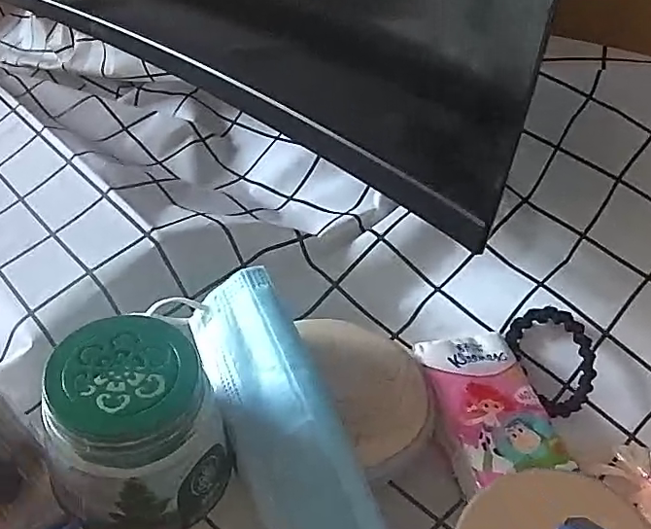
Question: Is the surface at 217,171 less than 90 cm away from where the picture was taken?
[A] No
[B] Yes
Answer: B

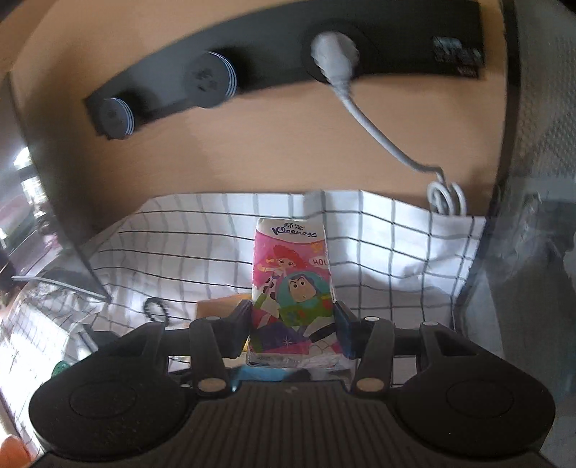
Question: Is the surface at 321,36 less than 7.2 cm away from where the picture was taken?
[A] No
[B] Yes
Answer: A

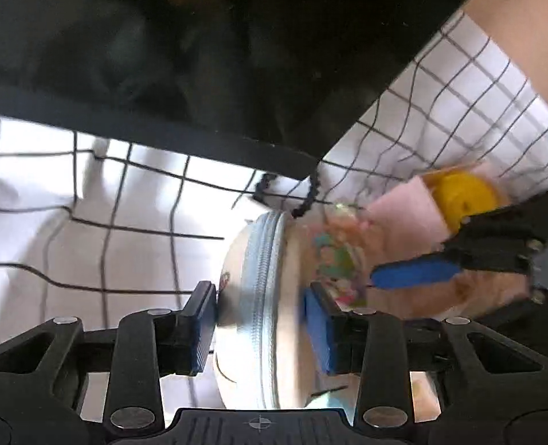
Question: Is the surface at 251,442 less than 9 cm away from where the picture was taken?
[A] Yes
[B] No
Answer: A

